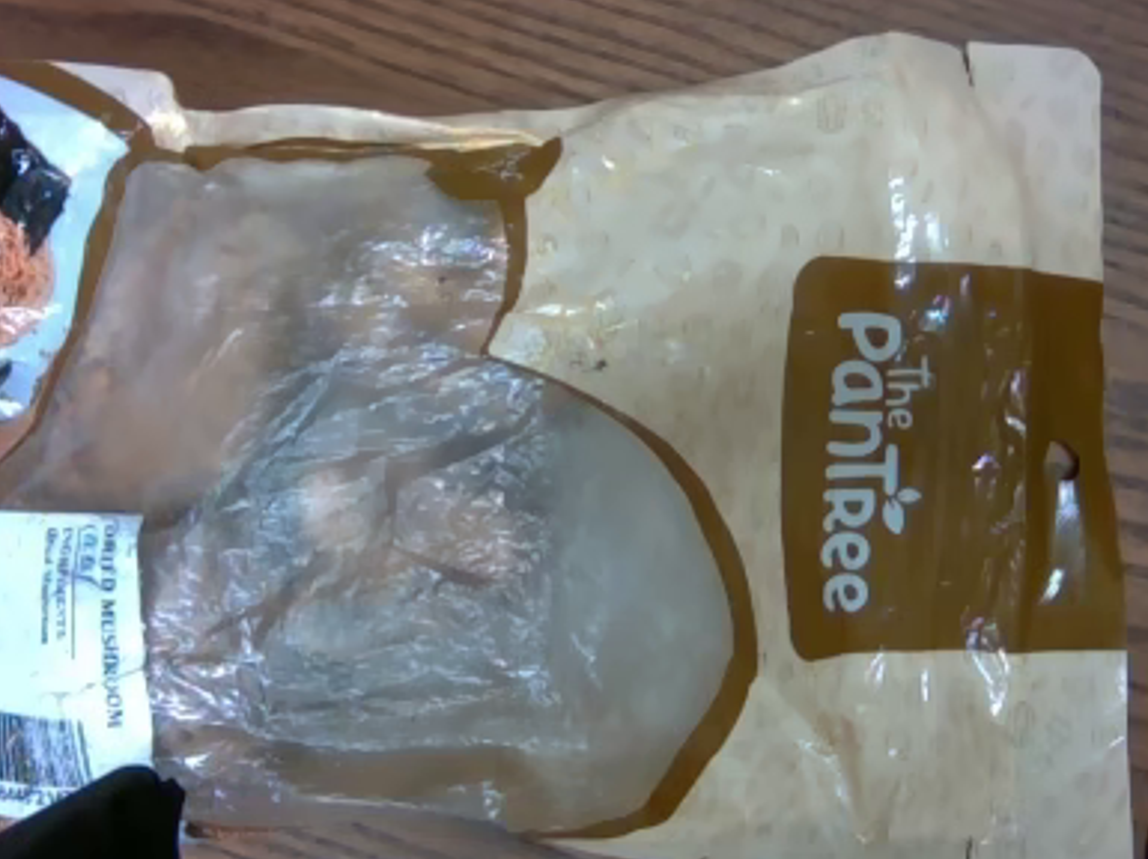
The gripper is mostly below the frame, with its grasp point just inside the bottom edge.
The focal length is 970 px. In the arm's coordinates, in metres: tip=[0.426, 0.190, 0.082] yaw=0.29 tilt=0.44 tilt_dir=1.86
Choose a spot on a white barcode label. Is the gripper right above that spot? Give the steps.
White barcode label: at (58, 726)
Where the gripper would land: (688, 684)
Error right in the picture ≈ -0.100 m
Error up in the picture ≈ -0.006 m
Picture right, in the arm's axes = (cos(yaw), sin(yaw)) = (cos(0.29), sin(0.29)) = (0.958, 0.286)
Picture up, in the arm's axes = (-sin(yaw), cos(yaw)) = (-0.286, 0.958)
Move = error right × picture right + error up × picture up = -0.100 × (0.958, 0.286) + (-0.006) × (-0.286, 0.958) = (-0.094, -0.034) m
Target = tip + move = (0.426, 0.190) + (-0.094, -0.034) = (0.332, 0.156) m
Distance to move = √((-0.094)² + (-0.034)²) = 0.100 m
Lined up (within 0.02 m)? 0.100 ≥ 0.02, so no
